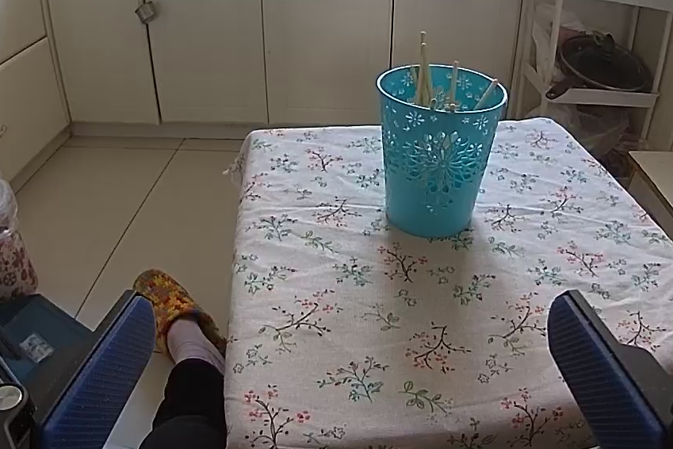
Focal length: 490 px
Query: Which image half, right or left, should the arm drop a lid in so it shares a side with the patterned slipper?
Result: Left
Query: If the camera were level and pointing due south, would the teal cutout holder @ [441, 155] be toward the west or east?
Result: West
